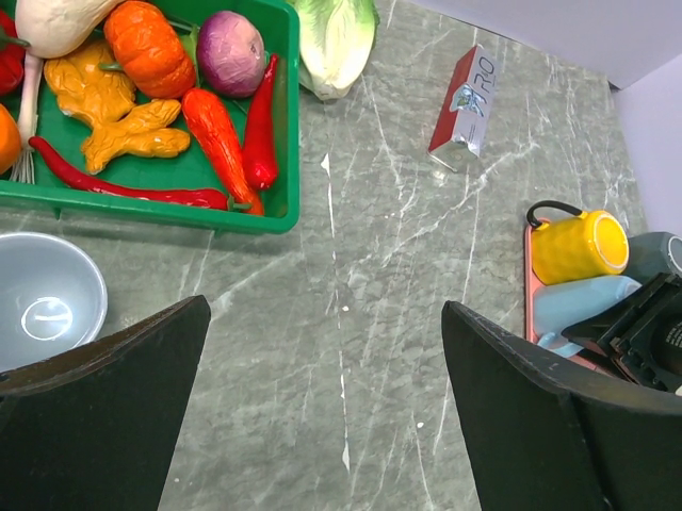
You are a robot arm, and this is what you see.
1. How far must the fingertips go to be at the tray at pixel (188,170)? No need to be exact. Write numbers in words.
Thirty centimetres.
